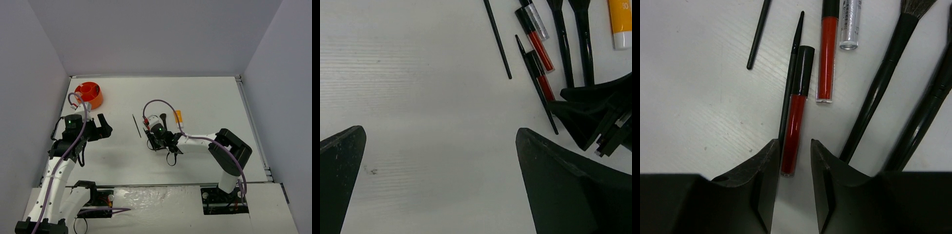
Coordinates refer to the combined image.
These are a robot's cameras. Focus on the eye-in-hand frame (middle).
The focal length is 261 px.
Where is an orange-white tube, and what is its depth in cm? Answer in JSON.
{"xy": [620, 13], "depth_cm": 41.7}
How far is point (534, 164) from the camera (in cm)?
11.8
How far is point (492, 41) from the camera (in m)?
0.36
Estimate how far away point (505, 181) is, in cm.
35.9
